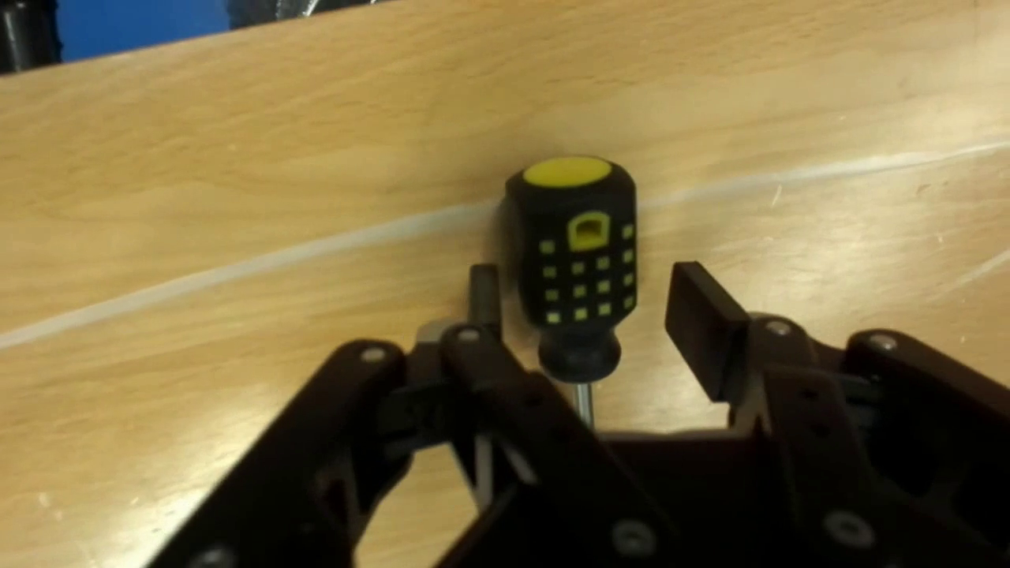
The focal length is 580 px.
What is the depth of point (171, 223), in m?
0.17
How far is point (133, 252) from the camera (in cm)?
17.6
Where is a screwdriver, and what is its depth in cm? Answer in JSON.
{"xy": [570, 196], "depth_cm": 15.6}
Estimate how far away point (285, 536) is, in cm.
7.3
